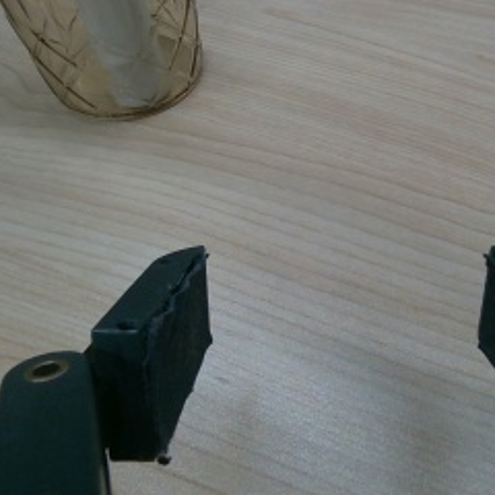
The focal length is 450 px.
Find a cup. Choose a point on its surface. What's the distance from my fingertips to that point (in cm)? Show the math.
Where the fingertips would meet: at (342, 273), depth ≈ 11.2 cm
Cup: at (114, 48), depth ≈ 17.5 cm
Forward = object depth − fingertip depth = 17.5 − 11.2 = 6.3 cm
Right of the fingertips ≈ -8.4 cm
Down from the fingertips ≈ -8.5 cm
Straight-line distance = √(forward² + right² + down²) = √(6.3² + (-8.4)² + (-8.5)²) = 13.5 cm
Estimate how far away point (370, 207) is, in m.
0.168
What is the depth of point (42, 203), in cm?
17.0
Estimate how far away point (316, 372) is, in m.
0.133
